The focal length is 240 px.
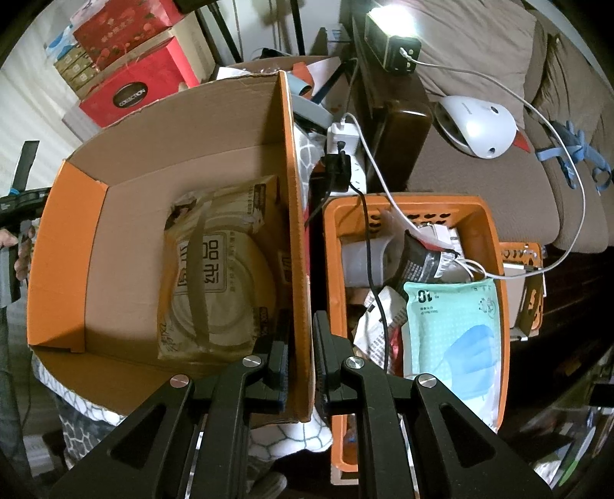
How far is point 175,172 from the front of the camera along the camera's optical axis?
8.47 inches

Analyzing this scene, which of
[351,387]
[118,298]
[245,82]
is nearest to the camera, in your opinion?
[351,387]

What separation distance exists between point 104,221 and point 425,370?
1.355 ft

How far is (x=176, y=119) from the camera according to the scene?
15.9 cm

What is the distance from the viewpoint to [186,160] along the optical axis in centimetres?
21.4

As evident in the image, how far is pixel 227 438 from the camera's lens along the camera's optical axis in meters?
0.04

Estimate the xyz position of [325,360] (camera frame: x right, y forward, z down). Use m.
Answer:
(0.007, 0.077, 0.036)

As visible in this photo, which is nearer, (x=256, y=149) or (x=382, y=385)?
(x=382, y=385)

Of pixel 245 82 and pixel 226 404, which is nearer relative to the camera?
pixel 226 404

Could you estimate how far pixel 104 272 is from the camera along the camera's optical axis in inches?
7.80

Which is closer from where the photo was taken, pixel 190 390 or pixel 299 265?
pixel 190 390

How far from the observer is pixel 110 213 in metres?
0.21

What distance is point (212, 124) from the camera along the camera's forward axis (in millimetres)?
171

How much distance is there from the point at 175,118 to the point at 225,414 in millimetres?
218

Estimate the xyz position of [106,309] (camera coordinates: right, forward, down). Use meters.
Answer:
(-0.225, 0.189, 0.057)

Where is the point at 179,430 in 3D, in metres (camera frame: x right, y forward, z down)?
(-0.036, 0.046, 0.048)

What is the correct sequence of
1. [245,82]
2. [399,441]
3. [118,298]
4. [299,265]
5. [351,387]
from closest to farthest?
[399,441] → [351,387] → [299,265] → [245,82] → [118,298]

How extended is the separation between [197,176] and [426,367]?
12.41 inches

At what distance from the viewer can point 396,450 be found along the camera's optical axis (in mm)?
39

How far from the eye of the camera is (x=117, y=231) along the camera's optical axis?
20.6 centimetres

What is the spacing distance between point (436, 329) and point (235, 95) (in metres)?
0.29

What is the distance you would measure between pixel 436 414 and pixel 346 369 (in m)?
0.03

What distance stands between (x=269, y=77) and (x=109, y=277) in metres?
0.26
